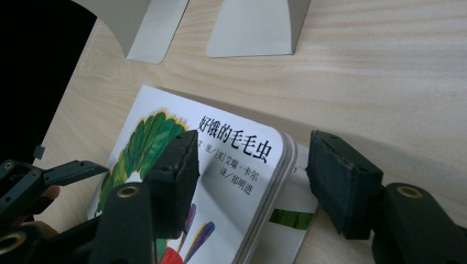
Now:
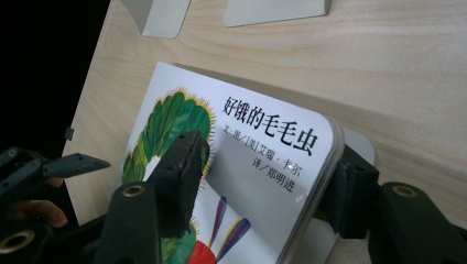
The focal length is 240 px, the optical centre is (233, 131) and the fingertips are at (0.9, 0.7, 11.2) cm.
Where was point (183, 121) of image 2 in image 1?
[163, 138]
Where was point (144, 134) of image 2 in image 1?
[126, 151]
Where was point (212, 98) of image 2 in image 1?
[189, 117]
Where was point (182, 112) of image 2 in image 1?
[162, 130]
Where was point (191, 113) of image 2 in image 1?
[170, 131]
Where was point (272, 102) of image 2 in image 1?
[239, 120]
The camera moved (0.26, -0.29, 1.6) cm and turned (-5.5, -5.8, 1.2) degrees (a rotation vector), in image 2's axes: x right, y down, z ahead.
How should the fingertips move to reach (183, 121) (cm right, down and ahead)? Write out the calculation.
Match in image 1: (163, 138)
Lens distortion: small
Without the rotation = (163, 138) rotated by (5.5, 5.8, -1.2) degrees = (189, 116)
Parallax in x = 189 - 183 = 6 px, too small to triangulate
Estimated depth ≈ 15.0 cm
Right of the camera = (x - centre x) * depth / focal length = (183 - 233) * 15.0 / 240 = -3.1 cm
Down from the camera = (y - centre y) * depth / focal length = (121 - 131) * 15.0 / 240 = -0.6 cm
From the fingertips = (right, down, depth) - fingertips = (-3.1, -0.6, 15.0) - (0.9, 0.7, 11.2) = (-4.0, -1.3, 3.8) cm
Would closing now pinch that exact spot? no
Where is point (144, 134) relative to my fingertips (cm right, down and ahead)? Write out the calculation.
Match in image 1: (126, 151)
Lens distortion: small, but the parallax is too slight for a reliable depth
Estimated depth ≈ 18.8 cm
Right of the camera = (x - centre x) * depth / focal length = (144 - 233) * 18.8 / 240 = -7.0 cm
Down from the camera = (y - centre y) * depth / focal length = (134 - 131) * 18.8 / 240 = 0.2 cm
From the fingertips = (right, down, depth) - fingertips = (-7.0, 0.2, 18.8) - (0.9, 0.7, 11.2) = (-7.9, -0.5, 7.6) cm
Would closing now pinch that exact spot? no
